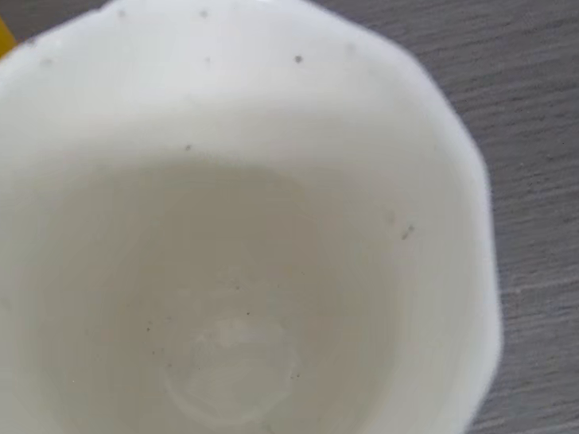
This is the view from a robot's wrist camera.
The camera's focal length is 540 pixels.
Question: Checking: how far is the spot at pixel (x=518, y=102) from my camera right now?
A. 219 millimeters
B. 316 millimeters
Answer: A.

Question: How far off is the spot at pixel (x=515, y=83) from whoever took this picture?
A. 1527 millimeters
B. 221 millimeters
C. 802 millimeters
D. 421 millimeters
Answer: B.

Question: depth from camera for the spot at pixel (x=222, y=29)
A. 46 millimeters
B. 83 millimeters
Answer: B.

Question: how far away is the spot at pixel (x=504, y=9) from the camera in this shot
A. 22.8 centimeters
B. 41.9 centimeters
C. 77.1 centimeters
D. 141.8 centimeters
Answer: A.

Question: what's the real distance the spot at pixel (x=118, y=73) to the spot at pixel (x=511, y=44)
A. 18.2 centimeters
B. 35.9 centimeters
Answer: A.

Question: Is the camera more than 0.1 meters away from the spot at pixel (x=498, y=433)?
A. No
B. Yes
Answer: B.

